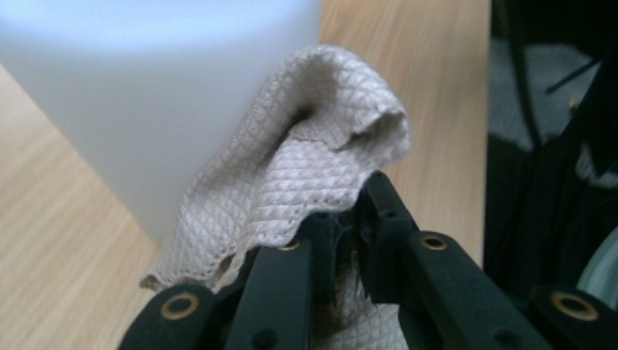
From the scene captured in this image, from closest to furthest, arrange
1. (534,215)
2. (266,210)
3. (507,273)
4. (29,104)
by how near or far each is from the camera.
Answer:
(266,210), (29,104), (507,273), (534,215)

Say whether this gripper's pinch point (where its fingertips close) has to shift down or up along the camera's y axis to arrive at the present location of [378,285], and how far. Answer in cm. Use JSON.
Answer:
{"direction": "down", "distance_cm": 1.9}

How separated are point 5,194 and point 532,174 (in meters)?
0.380

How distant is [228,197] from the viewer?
0.326ft

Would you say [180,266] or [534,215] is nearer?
[180,266]

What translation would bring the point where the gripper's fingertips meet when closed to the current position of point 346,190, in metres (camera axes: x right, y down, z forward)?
(0.000, -0.003, -0.030)

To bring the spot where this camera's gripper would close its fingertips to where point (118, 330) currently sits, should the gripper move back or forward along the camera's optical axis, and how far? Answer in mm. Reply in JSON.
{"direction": "forward", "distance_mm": 23}

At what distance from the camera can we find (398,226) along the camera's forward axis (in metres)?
0.074

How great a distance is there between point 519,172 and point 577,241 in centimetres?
7.2

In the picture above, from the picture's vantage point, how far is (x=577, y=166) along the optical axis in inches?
12.02

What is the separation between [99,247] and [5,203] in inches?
2.36

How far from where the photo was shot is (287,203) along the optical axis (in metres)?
0.079

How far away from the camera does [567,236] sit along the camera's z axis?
0.237 meters

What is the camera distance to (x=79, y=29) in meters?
0.067

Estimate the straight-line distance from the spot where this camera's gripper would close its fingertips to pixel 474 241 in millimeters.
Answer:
103

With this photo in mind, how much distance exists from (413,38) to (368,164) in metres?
0.234

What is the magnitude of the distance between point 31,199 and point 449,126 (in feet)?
0.841

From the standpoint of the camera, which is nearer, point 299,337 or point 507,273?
point 299,337

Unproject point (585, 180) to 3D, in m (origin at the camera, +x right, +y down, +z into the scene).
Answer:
(0.253, 0.004, 0.288)

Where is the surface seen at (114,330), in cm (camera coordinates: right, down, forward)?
(-8.5, 6.7, 13.6)

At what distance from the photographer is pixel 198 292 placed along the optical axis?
0.060m

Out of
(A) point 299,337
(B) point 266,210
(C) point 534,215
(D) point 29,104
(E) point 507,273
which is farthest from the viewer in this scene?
(C) point 534,215

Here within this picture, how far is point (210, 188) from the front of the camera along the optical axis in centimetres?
9.8

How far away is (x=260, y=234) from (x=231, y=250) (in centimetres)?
3.4

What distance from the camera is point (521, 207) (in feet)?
0.845

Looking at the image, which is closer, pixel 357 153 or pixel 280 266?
pixel 280 266

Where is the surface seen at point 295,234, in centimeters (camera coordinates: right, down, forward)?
(-0.3, 1.4, 7.5)
